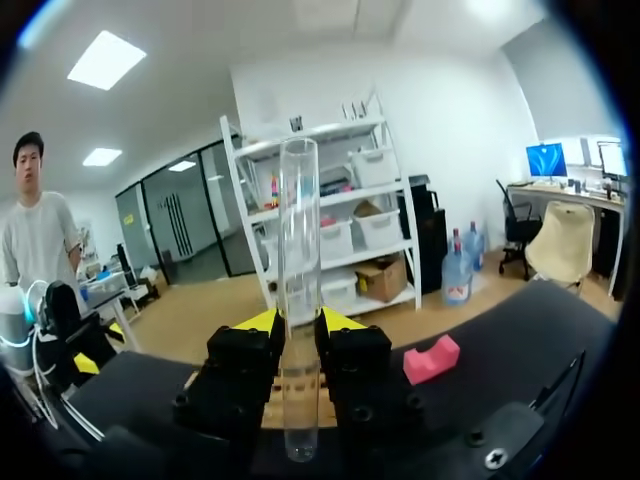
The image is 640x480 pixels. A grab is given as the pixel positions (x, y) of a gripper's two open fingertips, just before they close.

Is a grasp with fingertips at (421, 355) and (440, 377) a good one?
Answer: Yes

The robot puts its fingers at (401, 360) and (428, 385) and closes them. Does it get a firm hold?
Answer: Yes

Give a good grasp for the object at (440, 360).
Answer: [[426, 350], [440, 379]]

